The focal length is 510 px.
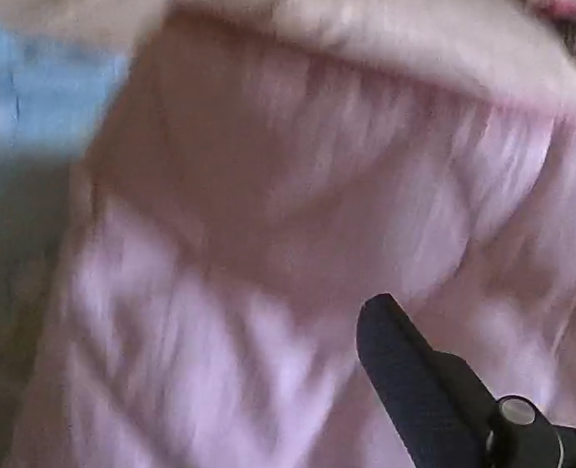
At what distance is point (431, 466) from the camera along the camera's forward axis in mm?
84

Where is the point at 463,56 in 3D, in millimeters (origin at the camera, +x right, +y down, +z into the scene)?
(305, -276, 783)

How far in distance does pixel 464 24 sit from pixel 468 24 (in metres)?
0.016

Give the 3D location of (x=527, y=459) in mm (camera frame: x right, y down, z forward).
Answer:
(38, 34, 67)

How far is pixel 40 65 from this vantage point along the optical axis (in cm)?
34.4

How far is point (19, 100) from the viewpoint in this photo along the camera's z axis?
310mm

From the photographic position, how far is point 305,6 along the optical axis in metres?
0.661

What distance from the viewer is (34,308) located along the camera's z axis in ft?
0.761

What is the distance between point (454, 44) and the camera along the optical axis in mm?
812

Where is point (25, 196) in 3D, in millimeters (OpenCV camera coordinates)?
(-152, -20, 271)

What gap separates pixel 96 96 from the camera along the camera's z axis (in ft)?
1.112

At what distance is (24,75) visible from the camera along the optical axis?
0.320m

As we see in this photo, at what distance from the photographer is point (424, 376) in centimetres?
9.1
